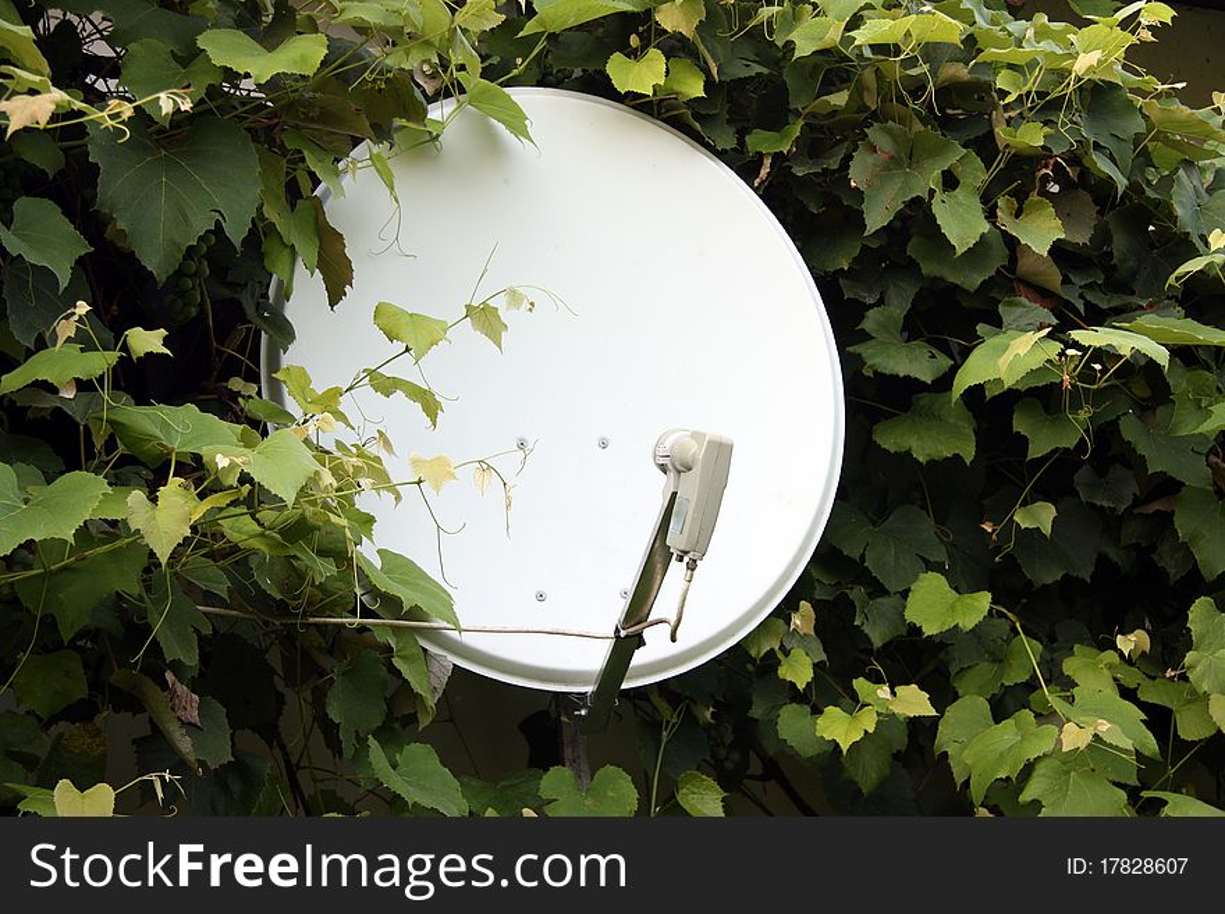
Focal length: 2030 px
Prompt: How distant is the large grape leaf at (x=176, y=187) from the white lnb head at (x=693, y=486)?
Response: Around 0.70 m.

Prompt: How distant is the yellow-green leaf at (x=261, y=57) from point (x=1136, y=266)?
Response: Around 1.44 m.

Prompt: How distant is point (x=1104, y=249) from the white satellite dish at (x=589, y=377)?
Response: Around 0.92 m.

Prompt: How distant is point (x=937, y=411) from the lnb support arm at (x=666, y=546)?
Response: Around 0.76 m.

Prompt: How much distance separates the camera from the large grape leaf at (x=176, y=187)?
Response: The depth is 2.37 m.

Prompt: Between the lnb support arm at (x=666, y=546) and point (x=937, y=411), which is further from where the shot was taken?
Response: Point (x=937, y=411) sits farther back.

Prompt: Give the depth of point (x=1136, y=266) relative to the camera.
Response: About 3.10 m.

